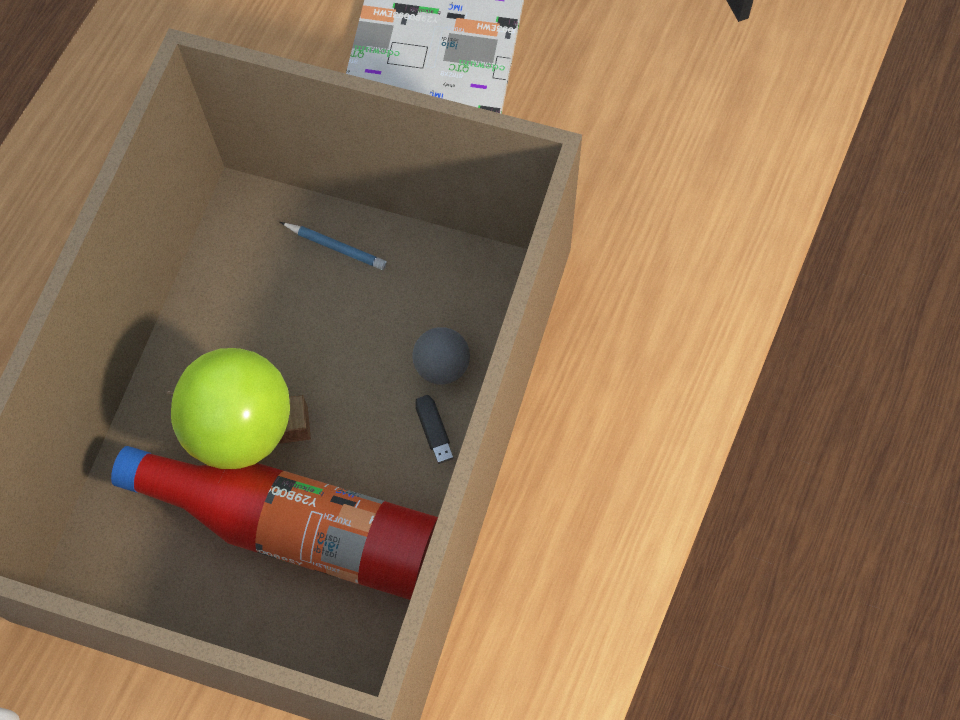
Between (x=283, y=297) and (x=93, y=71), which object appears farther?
(x=93, y=71)

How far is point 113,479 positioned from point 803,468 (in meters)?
1.22

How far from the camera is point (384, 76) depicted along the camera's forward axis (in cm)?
109.1

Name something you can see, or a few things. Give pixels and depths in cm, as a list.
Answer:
- ball (441, 355): 95.8 cm
- pen (337, 246): 103.1 cm

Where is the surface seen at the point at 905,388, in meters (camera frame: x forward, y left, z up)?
(1.948, -0.631, -0.042)

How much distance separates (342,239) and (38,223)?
0.808 feet

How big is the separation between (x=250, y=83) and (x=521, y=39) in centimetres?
27.9

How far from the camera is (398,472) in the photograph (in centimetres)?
96.8

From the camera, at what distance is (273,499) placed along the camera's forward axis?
2.951 feet

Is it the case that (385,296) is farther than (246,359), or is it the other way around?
(385,296)

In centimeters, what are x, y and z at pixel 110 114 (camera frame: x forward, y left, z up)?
(109.3, 30.7, 20.4)

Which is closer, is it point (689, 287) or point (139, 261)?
point (139, 261)

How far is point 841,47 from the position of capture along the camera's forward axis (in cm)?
110.6

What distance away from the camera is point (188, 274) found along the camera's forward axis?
3.387ft

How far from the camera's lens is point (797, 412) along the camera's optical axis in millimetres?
1937

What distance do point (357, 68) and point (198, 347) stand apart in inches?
10.77

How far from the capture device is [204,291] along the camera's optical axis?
1.03 meters

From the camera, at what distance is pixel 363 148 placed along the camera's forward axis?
96.9 cm
